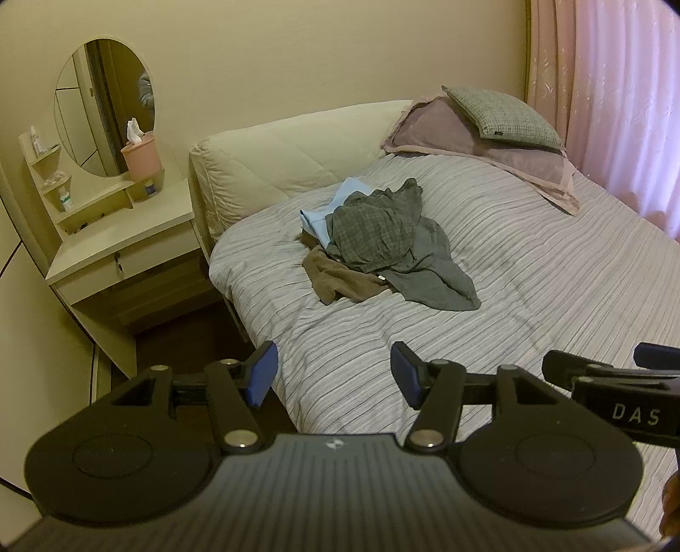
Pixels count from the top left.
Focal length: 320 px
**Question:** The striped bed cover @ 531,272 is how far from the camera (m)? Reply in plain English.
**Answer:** In camera coordinates, the striped bed cover @ 531,272 has a depth of 0.653 meters.

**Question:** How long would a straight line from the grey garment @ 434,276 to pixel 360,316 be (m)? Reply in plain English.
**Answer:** Between the grey garment @ 434,276 and pixel 360,316, the distance is 0.189 meters.

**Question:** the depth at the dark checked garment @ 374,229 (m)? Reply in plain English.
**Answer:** The distance from the camera to the dark checked garment @ 374,229 is 0.722 meters.

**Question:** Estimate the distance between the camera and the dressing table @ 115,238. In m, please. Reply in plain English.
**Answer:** In this image, the depth of the dressing table @ 115,238 is roughly 0.813 meters.

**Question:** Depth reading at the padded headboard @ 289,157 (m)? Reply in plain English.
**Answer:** Seen from the camera, the padded headboard @ 289,157 lies at a depth of 1.045 meters.

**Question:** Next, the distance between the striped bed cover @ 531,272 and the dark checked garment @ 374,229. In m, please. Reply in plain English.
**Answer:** The vector from the striped bed cover @ 531,272 to the dark checked garment @ 374,229 has a length of 0.406 meters.

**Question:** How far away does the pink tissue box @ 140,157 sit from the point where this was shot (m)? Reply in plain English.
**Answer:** The pink tissue box @ 140,157 is at a depth of 0.851 meters.

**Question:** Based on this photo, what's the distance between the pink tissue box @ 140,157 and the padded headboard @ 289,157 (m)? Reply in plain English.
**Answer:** Going straight from the pink tissue box @ 140,157 to the padded headboard @ 289,157 covers 0.527 meters.

